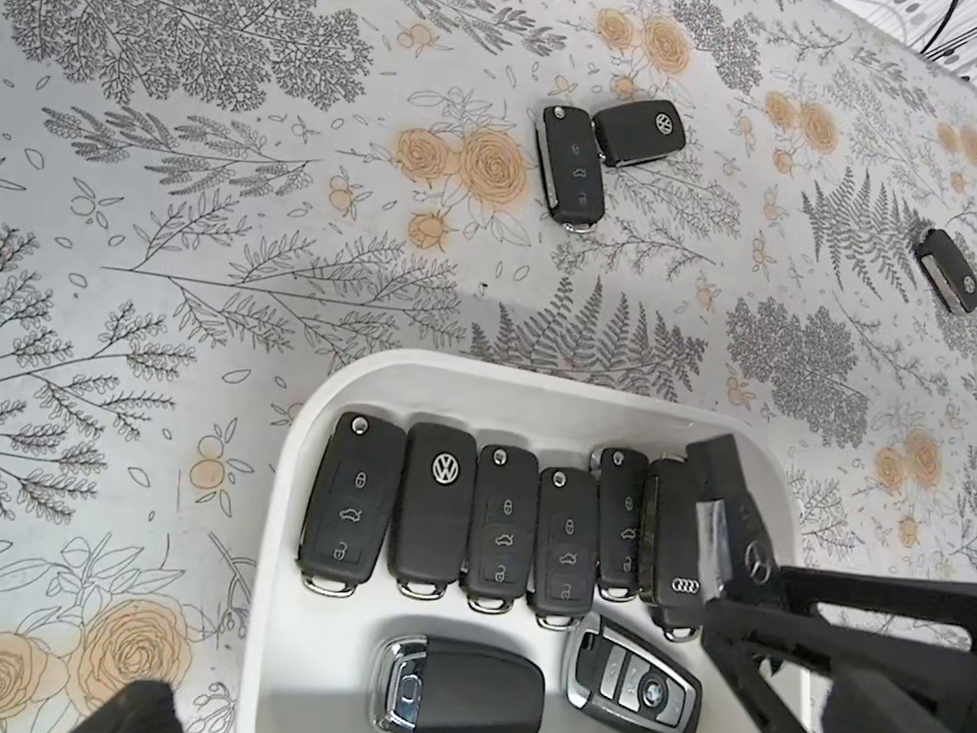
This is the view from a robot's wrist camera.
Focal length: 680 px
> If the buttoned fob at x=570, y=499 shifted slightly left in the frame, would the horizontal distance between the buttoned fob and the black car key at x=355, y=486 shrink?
Yes.
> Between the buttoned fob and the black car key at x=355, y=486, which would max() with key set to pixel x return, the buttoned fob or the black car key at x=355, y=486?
The buttoned fob.
